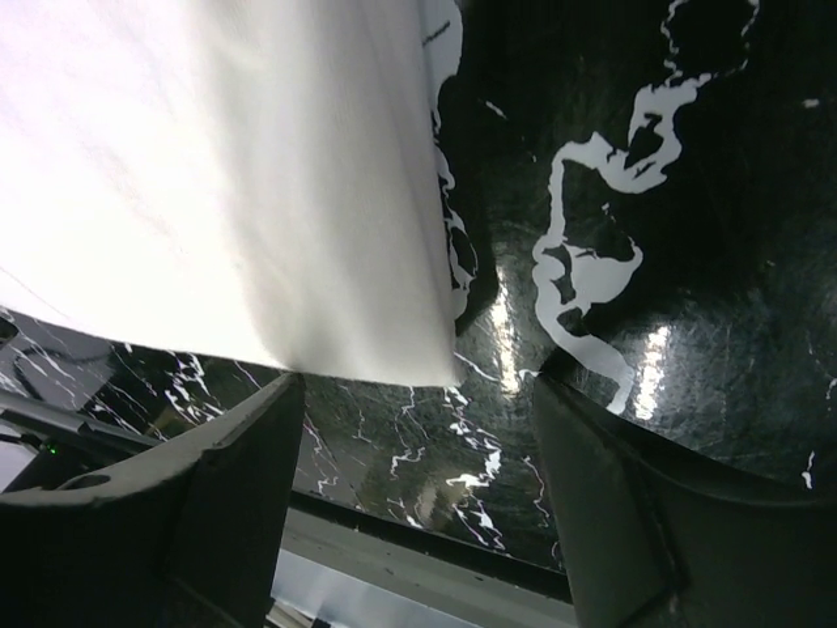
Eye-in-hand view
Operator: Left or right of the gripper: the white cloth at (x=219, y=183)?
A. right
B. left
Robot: B.
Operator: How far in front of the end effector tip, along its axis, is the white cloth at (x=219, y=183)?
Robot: 16 mm
